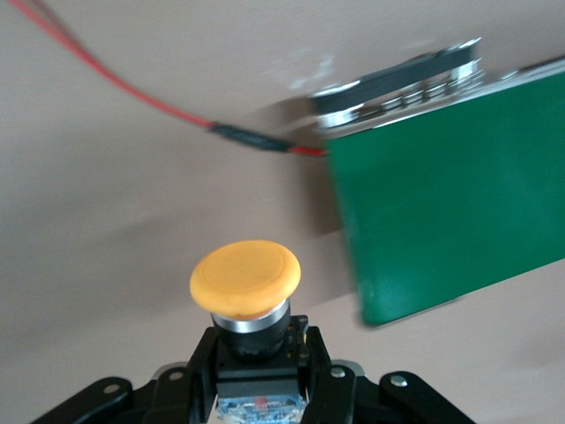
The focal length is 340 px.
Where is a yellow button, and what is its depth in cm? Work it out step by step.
Pixel: (245, 277)
Edges: (191, 280), (299, 280)
Span in pixels = 299 − 191 = 108 px
Actual span ≈ 3.9 cm
Distance from the camera = focal length × actual span / span in pixels = 340 × 3.9 / 108 = 12.3 cm
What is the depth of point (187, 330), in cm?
30.9
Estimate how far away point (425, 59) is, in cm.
21.1
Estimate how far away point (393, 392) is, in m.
0.10
